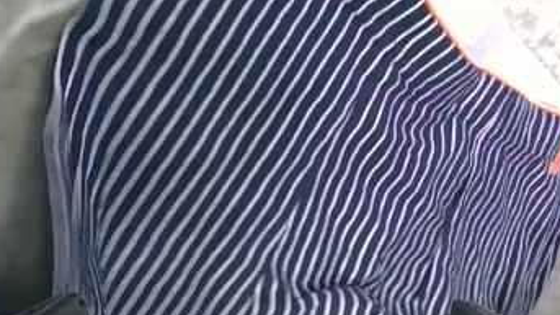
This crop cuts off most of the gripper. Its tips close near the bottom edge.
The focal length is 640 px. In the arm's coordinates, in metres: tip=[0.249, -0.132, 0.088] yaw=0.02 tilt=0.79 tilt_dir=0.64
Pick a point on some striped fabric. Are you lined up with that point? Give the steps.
Striped fabric: at (288, 170)
Spot straight below the gripper: (120, 207)
Error right in the image ~ 0.066 m
Error up in the image ~ -0.001 m
Image right, in the arm's axes = (cos(yaw), sin(yaw)) = (cos(0.02), sin(0.02)) = (1.000, 0.020)
Image up, in the arm's axes = (-sin(yaw), cos(yaw)) = (-0.020, 1.000)
Move = error right * image right + error up * image up = 0.066 * (1.000, 0.020) + (-0.001) * (-0.020, 1.000) = (0.066, 0.000) m
Target = tip + move = (0.249, -0.132) + (0.066, 0.000) = (0.315, -0.132) m
Distance to move = sqrt(0.066**2 + 0.000**2) = 0.066 m
Lined up (within 0.02 m)? 0.066 >= 0.02, so no
